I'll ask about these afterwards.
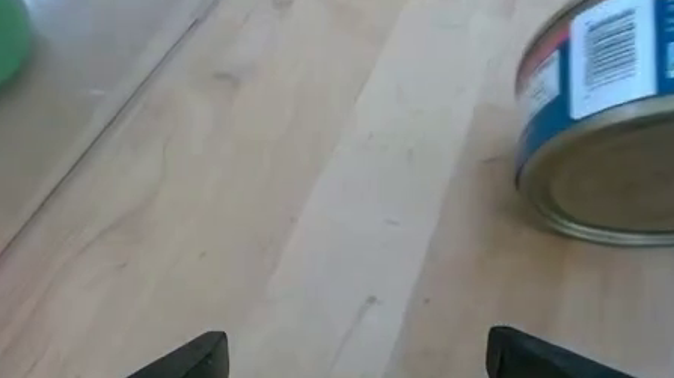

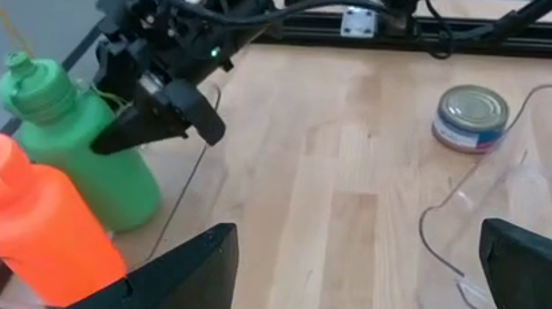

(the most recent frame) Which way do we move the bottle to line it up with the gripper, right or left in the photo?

right

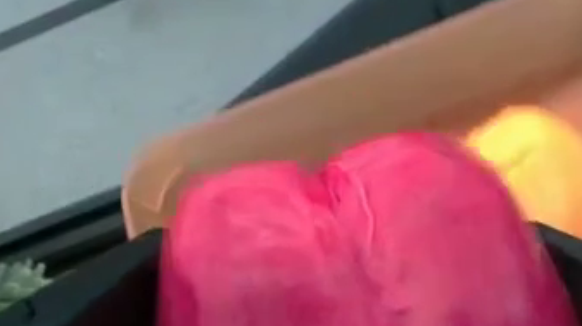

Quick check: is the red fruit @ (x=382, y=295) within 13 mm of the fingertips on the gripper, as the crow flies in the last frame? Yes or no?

no

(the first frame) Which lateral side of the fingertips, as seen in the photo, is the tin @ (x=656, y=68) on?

right

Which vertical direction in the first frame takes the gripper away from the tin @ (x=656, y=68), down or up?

down

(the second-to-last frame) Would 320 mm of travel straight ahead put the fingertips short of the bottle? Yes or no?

no

